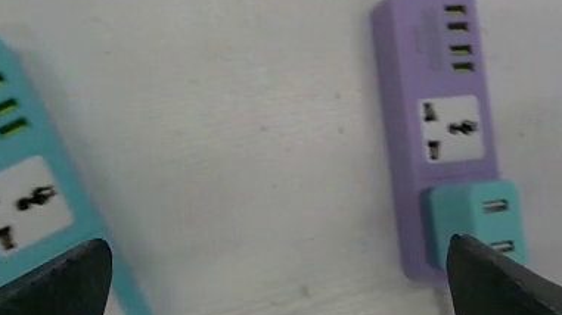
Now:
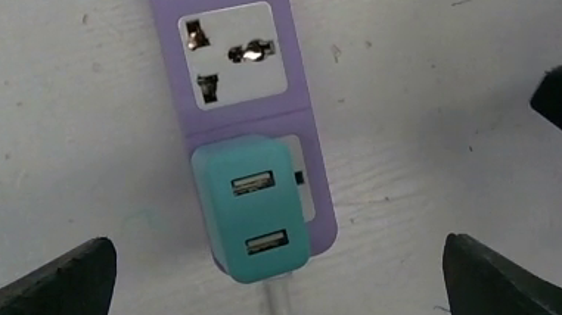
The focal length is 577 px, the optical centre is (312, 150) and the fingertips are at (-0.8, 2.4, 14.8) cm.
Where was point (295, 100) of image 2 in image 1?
[488, 164]
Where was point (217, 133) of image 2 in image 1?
[437, 180]
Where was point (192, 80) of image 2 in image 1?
[423, 142]
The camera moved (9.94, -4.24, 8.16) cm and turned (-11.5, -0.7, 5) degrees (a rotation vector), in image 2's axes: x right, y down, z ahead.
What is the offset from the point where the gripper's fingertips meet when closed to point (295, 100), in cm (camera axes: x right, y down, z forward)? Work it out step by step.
Same point in image 1: (488, 164)
Lens distortion: small
Without the rotation = (488, 164) rotated by (11.5, 0.7, -5) degrees = (494, 31)
Parallax in x = 494 − 295 = 199 px
Pixels from centre = 494 − 312 = 182 px
Depth = (focal length × move right − pixels from centre × move ahead) / parallax = (577 × 9.94 − 182 × 8.16) / 199 = (5735.38 − 1485.12) / 199 = 4250.26 / 199 = 21.4 cm
Right of the camera = (x − centre x) × depth / focal length = (295 − 312) × 21.4 / 577 = -0.6 cm
Down from the camera = (y − centre y) × depth / focal length = (100 − 150) × 21.4 / 577 = -1.9 cm
From the fingertips = (right, down, depth) − fingertips = (-0.6, -1.9, 21.4) − (-0.8, 2.4, 14.8) = (0.2, -4.3, 6.6) cm
Between the fingers? no
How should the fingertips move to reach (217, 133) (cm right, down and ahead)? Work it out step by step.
Same point in image 1: (437, 180)
Lens distortion: small
Without the rotation = (437, 180) rotated by (11.5, 0.7, -5) degrees = (443, 52)
Parallax in x = 443 − 217 = 226 px
Pixels from centre = 443 − 312 = 131 px
Depth = (focal length × move right − pixels from centre × move ahead) / parallax = (577 × 9.94 − 131 × 8.16) / 226 = (5735.38 − 1068.96) / 226 = 4666.42 / 226 = 20.6 cm
Right of the camera = (x − centre x) × depth / focal length = (217 − 312) × 20.6 / 577 = -3.4 cm
Down from the camera = (y − centre y) × depth / focal length = (133 − 150) × 20.6 / 577 = -0.6 cm
From the fingertips = (right, down, depth) − fingertips = (-3.4, -0.6, 20.6) − (-0.8, 2.4, 14.8) = (-2.6, -3.0, 5.8) cm
Between the fingers? no
